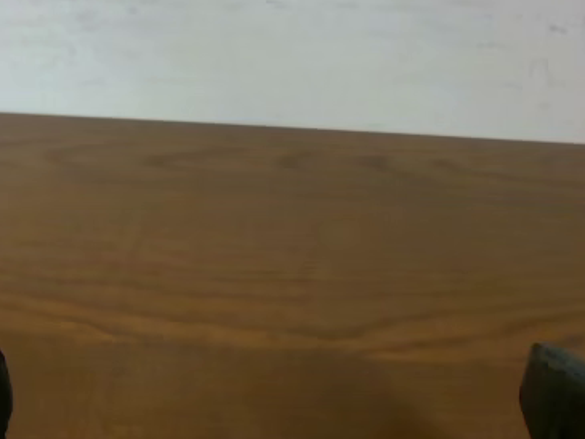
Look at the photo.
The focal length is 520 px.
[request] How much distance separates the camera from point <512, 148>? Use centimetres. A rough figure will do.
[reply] 59 cm
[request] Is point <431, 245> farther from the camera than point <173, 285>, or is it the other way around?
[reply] point <431, 245>
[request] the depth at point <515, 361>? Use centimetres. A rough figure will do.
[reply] 33 cm
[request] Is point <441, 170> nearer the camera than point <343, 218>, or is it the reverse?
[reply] point <343, 218>
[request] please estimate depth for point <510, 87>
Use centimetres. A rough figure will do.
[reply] 57 cm
